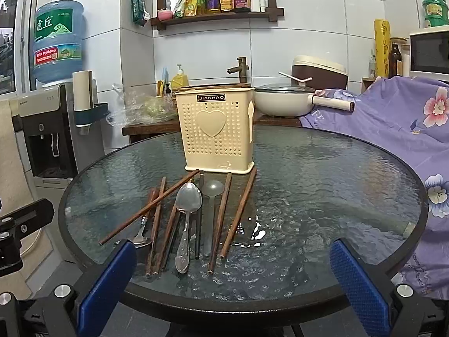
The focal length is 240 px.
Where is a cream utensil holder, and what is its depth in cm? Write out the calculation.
Pixel: (215, 120)
Endpoints: (214, 86), (214, 171)
Apparent size = 171 - 86 = 85 px
Physical size ≈ 16.1 cm
Depth = focal length · physical size / apparent size = 240 · 16.1 / 85 = 45.5 cm
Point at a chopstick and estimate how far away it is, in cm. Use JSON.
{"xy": [193, 173], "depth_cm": 43.1}
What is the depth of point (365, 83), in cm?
123.4
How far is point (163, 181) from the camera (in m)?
0.415
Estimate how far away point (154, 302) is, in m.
0.180
